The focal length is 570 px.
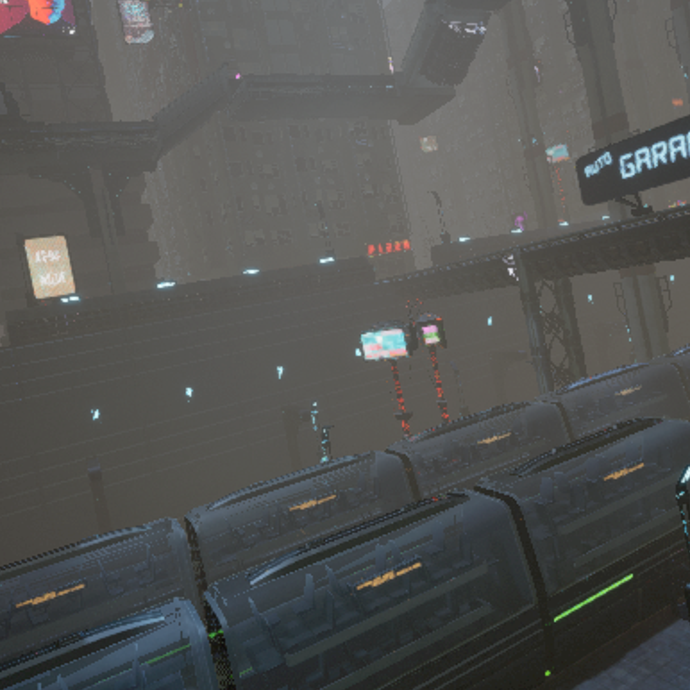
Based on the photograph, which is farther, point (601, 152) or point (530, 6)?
point (530, 6)

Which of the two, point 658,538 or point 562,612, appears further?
point 658,538

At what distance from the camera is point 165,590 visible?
974 inches

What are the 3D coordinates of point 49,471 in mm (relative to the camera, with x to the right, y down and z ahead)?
(-16588, 6947, 32123)

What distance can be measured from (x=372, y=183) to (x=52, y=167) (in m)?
27.9

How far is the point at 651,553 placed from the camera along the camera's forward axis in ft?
58.1

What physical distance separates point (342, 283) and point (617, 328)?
2494 centimetres

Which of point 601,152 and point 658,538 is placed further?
point 601,152

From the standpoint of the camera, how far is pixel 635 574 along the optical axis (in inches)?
684

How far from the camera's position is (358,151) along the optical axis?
52.5 meters

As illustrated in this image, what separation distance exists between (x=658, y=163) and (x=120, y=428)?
30325 mm

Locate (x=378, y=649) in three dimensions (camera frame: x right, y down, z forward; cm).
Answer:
(88, 825, 1617)

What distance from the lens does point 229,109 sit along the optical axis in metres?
41.8

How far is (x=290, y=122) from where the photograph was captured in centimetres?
4948

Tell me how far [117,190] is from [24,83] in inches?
467

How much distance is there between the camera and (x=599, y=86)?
35.2m

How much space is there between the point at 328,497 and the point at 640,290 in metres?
26.2

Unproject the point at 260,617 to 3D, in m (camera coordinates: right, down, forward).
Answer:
(-2.05, 6.45, 14.03)

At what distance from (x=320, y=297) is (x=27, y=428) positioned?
769 inches

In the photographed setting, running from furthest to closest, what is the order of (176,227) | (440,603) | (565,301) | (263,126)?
(176,227) → (263,126) → (565,301) → (440,603)

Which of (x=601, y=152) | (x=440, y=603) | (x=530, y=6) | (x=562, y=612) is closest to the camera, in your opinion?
(x=562, y=612)

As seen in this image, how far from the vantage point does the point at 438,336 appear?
92.5 ft

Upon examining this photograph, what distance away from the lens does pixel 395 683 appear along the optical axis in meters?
13.7
